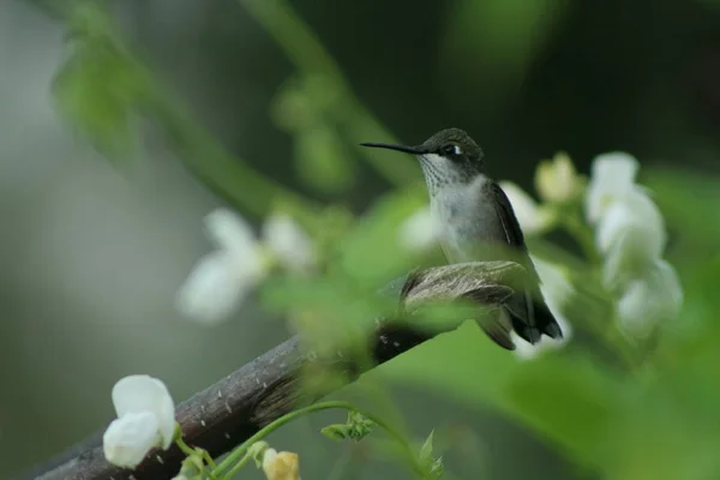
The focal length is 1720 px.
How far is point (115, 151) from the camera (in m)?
0.618
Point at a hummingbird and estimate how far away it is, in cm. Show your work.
Position in the image: (481, 229)
Edge pixels: (433, 136), (539, 340)
Span in pixels = sqrt((539 - 433)^2 + (340 - 136)^2) = 230 px
Actual span: about 6.5 cm
Depth = focal length * actual span / span in pixels = 1720 * 6.5 / 230 = 48.6 cm
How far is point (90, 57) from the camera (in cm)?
63.1
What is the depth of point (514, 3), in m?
0.299
